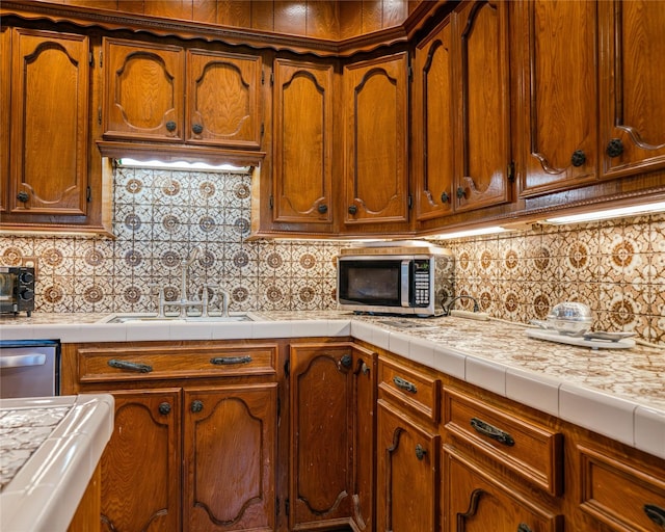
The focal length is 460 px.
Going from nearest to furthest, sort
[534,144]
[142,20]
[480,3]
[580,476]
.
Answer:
[580,476]
[534,144]
[480,3]
[142,20]

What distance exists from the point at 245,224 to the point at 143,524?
1.44m

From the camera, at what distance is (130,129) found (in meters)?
2.05

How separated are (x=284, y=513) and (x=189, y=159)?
5.30 feet

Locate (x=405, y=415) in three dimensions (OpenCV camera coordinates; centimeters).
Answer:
(24, 49, 151)

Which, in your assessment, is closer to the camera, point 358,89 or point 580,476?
point 580,476

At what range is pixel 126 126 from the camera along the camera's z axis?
2.05 metres

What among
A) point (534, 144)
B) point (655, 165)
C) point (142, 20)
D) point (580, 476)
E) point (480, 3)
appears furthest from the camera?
point (142, 20)

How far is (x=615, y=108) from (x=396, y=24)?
133cm

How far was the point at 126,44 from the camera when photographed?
207cm

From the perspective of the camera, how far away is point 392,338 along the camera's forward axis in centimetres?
159

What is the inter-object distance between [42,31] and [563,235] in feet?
7.57

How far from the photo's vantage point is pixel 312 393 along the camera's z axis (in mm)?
1968

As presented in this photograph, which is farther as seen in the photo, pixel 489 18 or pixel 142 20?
pixel 142 20

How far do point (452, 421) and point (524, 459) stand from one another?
29cm

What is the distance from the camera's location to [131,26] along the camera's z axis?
2.05 metres

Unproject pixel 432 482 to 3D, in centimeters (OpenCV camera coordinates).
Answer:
(29, 63, 133)

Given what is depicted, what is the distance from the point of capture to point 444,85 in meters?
1.89

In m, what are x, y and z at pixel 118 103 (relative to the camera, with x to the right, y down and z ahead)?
(-0.95, -0.73, 2.06)

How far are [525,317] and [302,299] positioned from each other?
1174mm

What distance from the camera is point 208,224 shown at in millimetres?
2443

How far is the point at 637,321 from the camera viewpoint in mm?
1362
